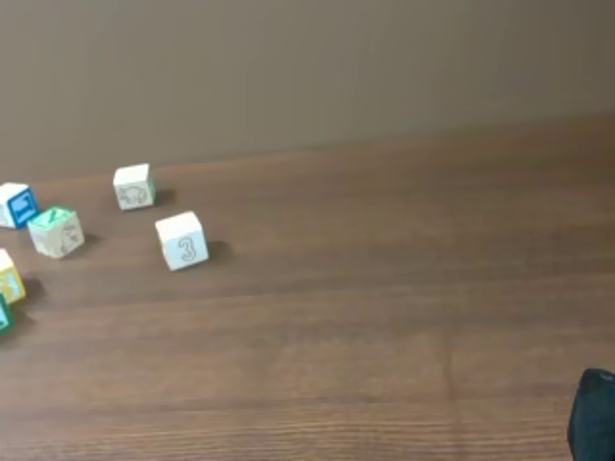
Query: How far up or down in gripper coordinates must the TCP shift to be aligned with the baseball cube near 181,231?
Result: 165 mm down
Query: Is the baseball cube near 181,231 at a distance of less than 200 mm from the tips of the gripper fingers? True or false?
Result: False
